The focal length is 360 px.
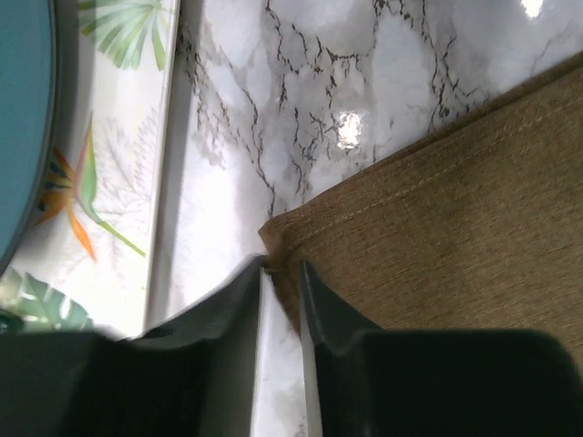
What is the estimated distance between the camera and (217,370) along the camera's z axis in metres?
0.08

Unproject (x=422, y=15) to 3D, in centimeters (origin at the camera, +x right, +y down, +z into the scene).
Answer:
(5.5, -8.9, 15.3)

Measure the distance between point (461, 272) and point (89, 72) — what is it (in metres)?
0.20

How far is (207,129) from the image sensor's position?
177mm

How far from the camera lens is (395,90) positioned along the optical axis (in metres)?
0.16

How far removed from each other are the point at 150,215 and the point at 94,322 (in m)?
0.07

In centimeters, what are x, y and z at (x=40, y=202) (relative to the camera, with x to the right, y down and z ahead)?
(-13.8, -1.1, 19.2)

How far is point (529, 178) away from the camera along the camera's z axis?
142 millimetres

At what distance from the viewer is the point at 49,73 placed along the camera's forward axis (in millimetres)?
160

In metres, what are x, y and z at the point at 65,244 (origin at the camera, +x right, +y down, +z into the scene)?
(-0.126, 0.012, 0.194)

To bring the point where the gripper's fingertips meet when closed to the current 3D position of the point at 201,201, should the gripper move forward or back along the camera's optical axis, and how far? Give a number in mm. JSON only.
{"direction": "forward", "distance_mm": 32}

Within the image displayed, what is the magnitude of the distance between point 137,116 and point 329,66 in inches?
3.85

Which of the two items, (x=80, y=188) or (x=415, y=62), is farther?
(x=80, y=188)

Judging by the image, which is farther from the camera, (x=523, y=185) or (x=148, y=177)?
(x=148, y=177)

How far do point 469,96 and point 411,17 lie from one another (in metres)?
0.04

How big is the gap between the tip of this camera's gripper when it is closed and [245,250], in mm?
35

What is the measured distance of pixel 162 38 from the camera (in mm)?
172

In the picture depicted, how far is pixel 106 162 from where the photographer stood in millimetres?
183

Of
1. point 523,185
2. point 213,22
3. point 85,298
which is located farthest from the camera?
point 85,298

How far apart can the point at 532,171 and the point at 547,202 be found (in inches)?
0.57

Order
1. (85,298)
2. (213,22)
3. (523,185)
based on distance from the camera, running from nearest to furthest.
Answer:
1. (523,185)
2. (213,22)
3. (85,298)

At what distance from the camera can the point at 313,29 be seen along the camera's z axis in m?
0.16

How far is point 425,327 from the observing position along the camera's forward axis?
157mm

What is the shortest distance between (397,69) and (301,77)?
0.04m

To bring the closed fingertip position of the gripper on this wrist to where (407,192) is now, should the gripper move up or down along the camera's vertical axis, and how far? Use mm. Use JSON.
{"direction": "up", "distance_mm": 31}

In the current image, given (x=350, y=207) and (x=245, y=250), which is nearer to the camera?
(x=350, y=207)

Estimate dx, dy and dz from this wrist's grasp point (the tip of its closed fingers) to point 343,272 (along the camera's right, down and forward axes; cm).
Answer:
(2.9, 0.3, 0.9)
